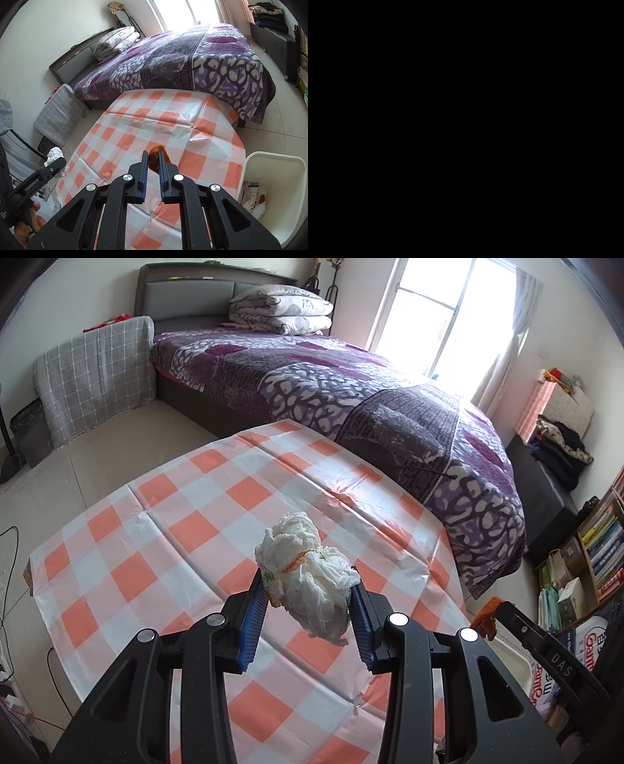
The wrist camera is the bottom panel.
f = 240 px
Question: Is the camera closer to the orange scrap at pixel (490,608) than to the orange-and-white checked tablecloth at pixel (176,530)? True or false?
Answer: true

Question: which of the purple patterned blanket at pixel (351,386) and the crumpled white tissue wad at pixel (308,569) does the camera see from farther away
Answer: the purple patterned blanket

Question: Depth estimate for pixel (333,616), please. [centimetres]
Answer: 9.9cm

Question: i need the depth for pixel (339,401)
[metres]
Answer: 0.551m

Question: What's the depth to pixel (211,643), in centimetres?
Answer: 6.4cm

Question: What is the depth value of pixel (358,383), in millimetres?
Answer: 641mm

